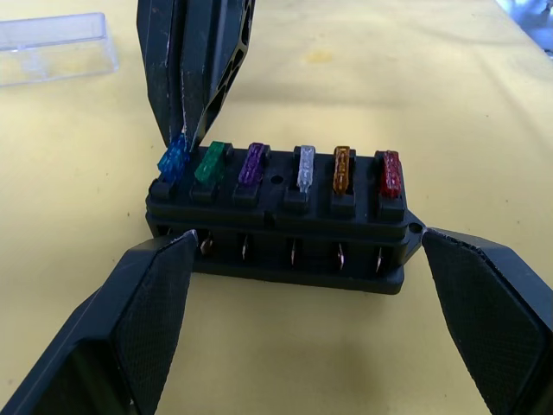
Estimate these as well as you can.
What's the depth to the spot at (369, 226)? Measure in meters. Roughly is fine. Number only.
0.11
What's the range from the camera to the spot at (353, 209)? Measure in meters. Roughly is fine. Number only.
0.11
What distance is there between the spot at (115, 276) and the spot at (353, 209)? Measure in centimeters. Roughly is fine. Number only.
7
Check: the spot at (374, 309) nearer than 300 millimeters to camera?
yep
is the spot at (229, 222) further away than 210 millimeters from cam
nope
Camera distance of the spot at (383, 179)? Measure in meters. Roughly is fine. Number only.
0.12
